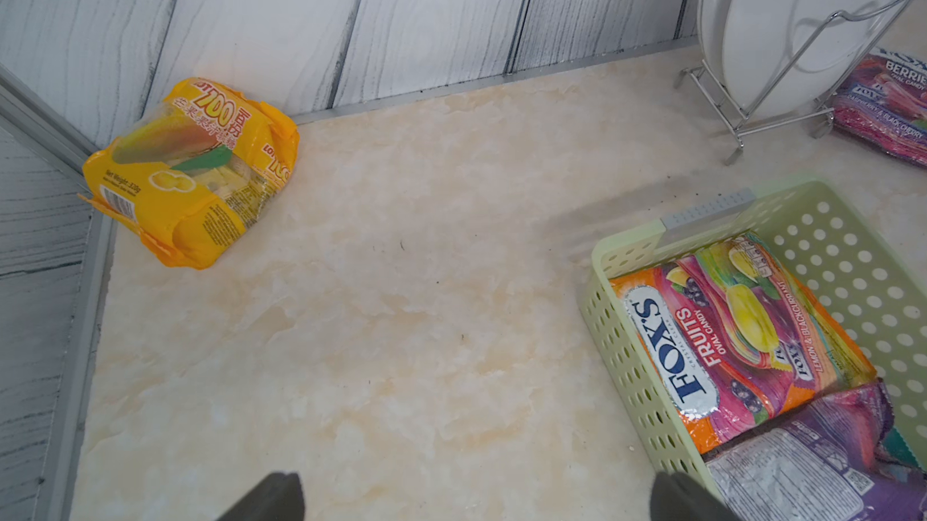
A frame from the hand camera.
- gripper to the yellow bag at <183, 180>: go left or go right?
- Left.
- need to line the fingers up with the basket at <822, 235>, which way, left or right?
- Right.
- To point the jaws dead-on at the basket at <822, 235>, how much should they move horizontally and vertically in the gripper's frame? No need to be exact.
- 29 centimetres to the right / 3 centimetres down.
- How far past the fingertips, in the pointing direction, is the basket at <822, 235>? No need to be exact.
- 22 centimetres.
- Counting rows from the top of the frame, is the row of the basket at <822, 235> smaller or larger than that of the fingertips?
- Smaller.
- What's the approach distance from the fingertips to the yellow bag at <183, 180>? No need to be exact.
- 28 centimetres.
